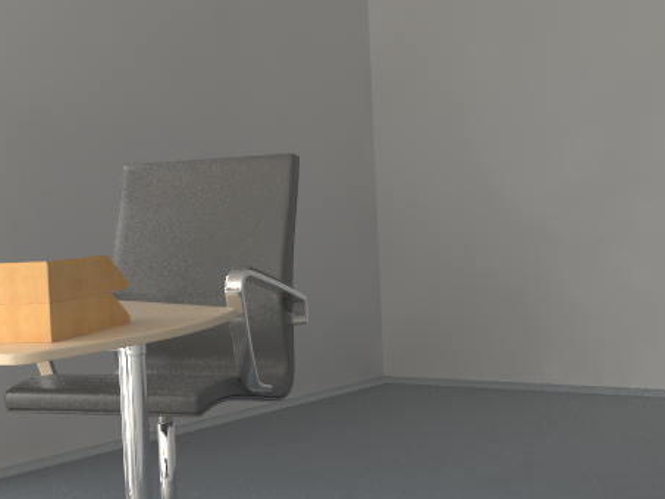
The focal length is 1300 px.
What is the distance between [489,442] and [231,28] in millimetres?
2140

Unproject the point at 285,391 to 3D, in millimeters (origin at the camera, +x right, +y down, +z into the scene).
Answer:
(-114, 343, 3149)

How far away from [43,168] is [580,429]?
2303mm

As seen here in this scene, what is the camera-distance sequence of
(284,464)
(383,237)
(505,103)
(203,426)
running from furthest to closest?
(383,237)
(505,103)
(203,426)
(284,464)

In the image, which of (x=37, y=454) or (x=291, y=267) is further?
(x=37, y=454)

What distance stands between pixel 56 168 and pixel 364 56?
229 cm

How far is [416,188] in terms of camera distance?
6601 mm

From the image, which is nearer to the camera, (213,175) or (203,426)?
(213,175)

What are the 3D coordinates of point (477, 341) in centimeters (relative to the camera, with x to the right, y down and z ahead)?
(70, 45, 645)

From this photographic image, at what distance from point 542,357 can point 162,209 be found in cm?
333

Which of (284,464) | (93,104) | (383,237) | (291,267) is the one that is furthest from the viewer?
(383,237)

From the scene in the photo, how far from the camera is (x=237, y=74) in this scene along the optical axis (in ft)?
19.0

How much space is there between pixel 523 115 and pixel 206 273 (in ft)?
11.0

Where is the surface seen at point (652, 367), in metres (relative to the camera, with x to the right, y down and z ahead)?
(1.42, 0.53, 5.99)

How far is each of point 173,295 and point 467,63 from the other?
11.4 feet

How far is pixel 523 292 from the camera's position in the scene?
20.7ft

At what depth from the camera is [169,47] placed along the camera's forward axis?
5397mm

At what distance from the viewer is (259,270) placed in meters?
2.90

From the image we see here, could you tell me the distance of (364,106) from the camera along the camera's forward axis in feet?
21.8

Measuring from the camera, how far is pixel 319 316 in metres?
6.28

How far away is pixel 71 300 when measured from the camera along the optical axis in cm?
190

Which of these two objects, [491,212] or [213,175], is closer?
[213,175]

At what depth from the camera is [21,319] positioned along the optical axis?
1838mm
